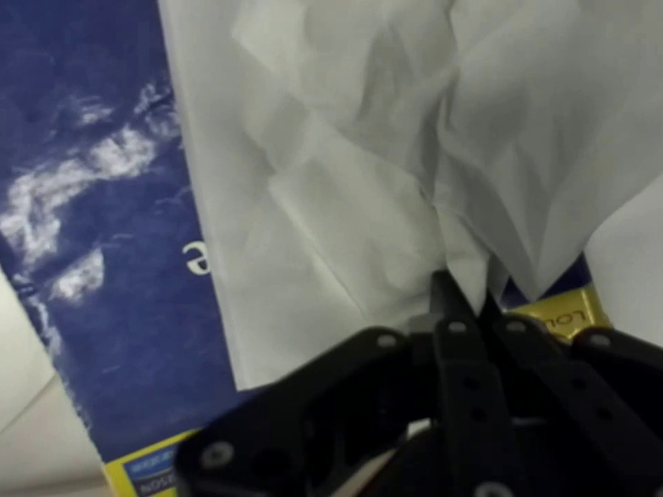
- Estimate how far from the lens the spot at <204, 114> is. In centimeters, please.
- Approximately 15.6 cm
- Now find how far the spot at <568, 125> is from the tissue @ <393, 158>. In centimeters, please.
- Approximately 5.1 cm
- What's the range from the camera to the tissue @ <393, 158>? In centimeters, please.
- Approximately 14.9 cm
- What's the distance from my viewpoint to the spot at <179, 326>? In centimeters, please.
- Approximately 16.5 cm
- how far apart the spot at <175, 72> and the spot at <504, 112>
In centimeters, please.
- Approximately 9.7 cm
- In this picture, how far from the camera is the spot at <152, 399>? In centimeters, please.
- Approximately 16.7 cm
